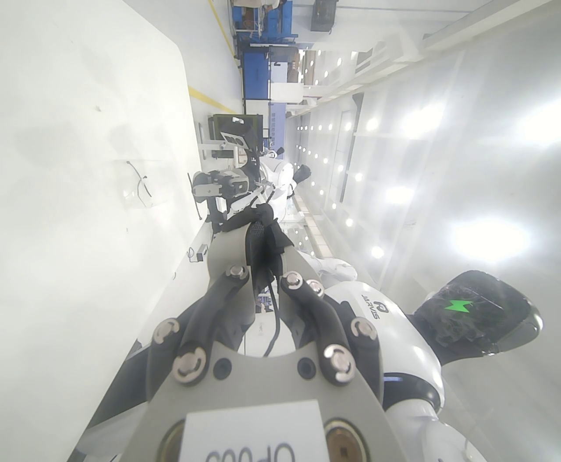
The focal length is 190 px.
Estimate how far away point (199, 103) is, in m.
2.74
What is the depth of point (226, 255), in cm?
10.2
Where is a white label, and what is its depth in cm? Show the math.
Position in the image: (287, 432)
Edge pixels: (184, 431), (323, 431)
Apparent size = 323 - 184 = 139 px
Physical size ≈ 3.5 cm
Distance = focal length · physical size / apparent size = 190 · 3.5 / 139 = 4.8 cm
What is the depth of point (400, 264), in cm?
486.7
